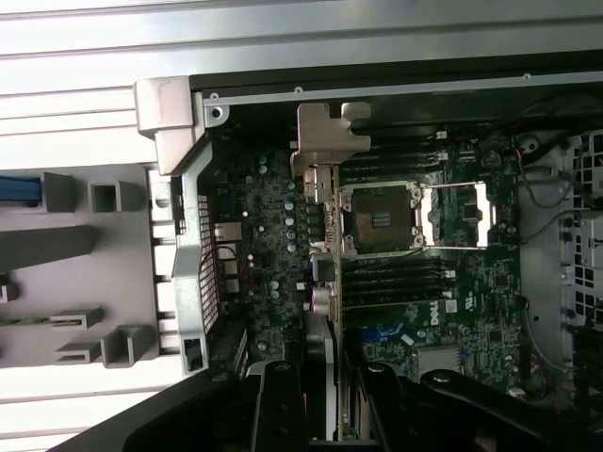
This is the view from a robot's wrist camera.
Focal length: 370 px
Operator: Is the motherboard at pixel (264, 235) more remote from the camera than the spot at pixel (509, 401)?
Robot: yes
